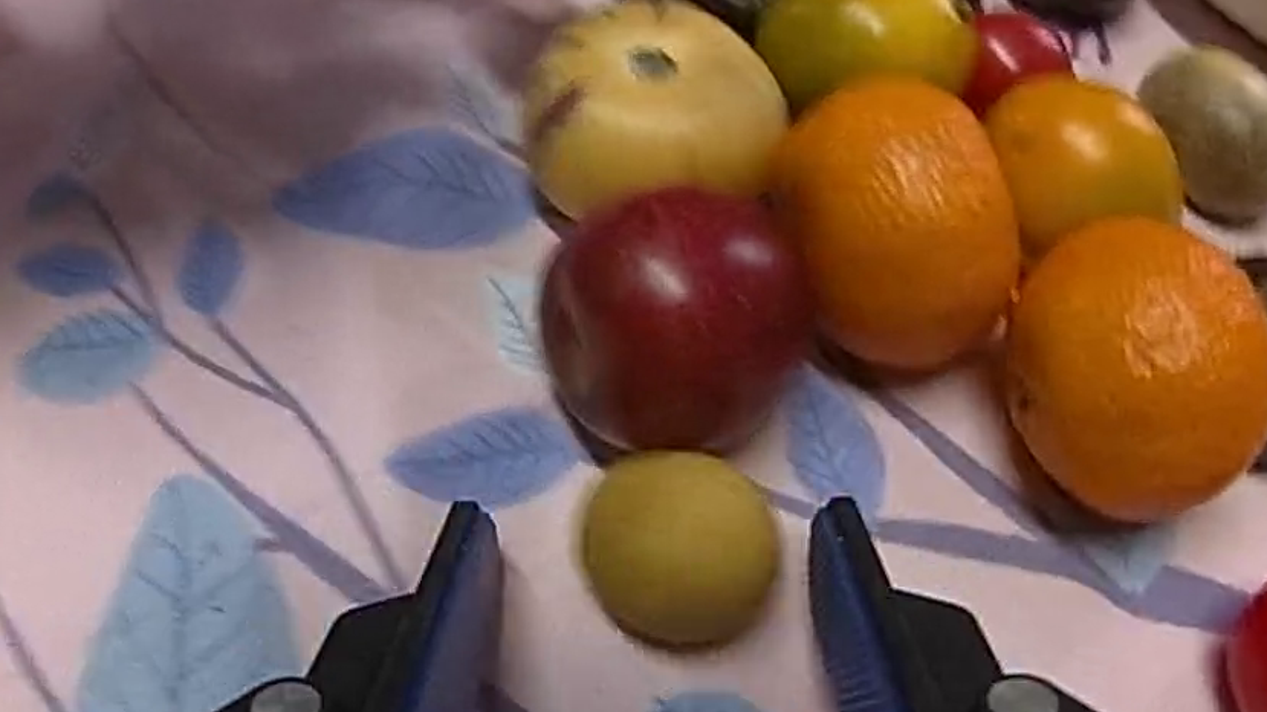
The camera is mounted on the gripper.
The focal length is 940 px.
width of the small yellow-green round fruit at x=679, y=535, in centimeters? 2.6 centimeters
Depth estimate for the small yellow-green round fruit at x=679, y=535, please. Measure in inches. 4.5 inches
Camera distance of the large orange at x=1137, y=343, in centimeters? 11.8 centimeters
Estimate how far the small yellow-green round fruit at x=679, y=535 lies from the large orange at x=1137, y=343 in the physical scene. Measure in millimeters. 68 millimeters
